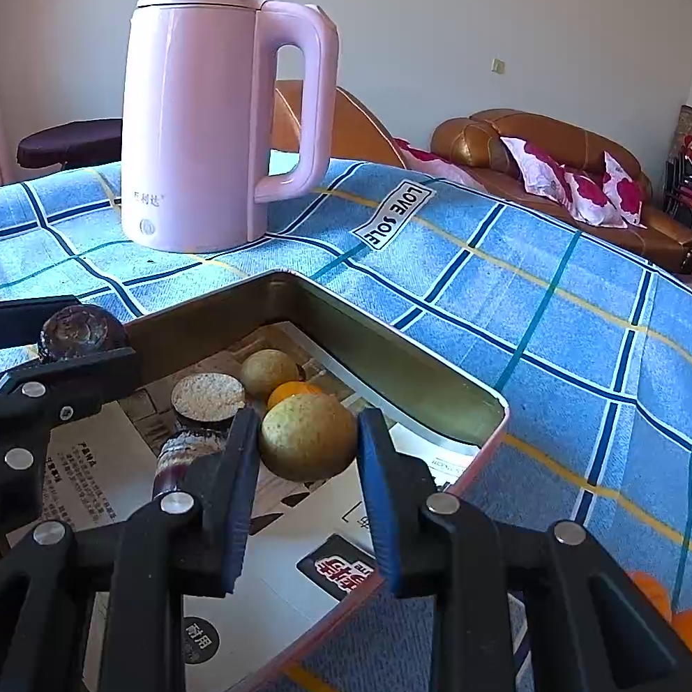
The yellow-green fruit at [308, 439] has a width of 2.5cm.
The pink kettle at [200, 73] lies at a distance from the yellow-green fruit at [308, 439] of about 28.7cm.
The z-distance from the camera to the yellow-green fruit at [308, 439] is 10.5cm.
